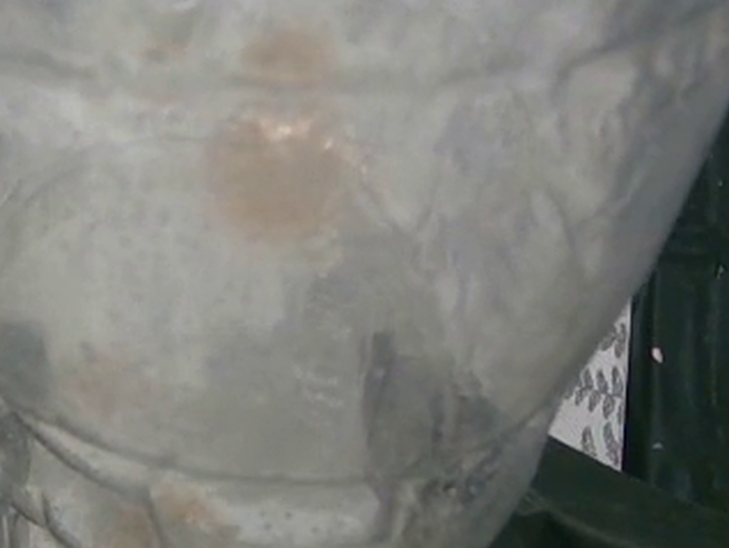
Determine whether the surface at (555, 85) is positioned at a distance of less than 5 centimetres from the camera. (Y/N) N
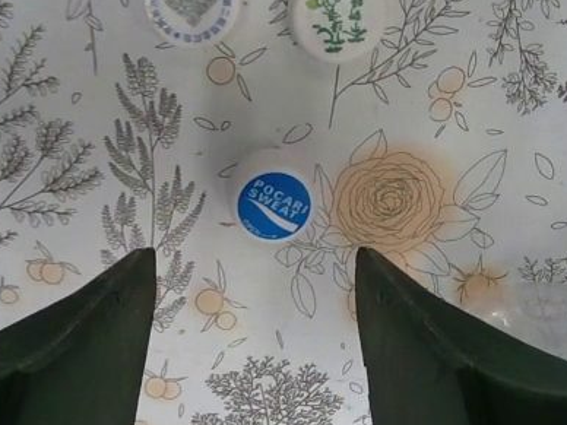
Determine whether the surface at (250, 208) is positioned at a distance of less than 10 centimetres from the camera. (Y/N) N
